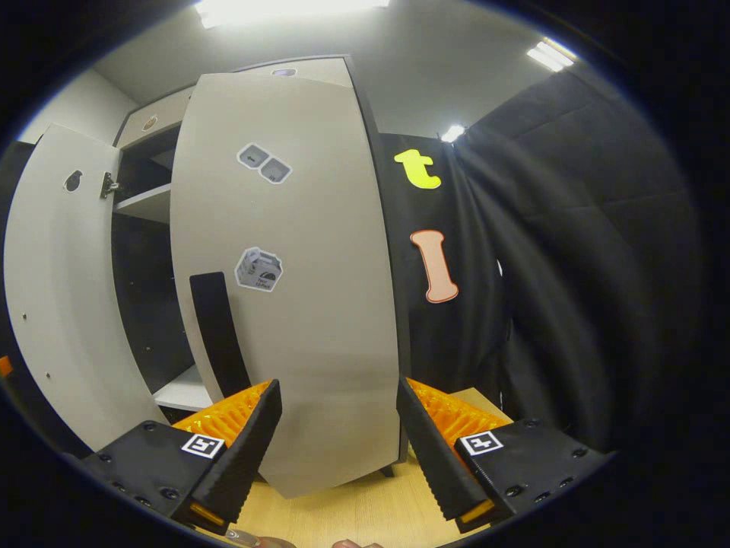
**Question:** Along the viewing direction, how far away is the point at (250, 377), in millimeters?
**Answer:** 266 millimeters

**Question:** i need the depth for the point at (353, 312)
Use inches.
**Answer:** 11.7 inches

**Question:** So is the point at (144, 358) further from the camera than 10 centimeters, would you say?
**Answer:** yep

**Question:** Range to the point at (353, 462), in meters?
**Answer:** 0.311 meters

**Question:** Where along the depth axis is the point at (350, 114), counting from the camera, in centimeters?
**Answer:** 28.8 centimeters

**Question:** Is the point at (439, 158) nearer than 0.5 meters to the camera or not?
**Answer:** nope

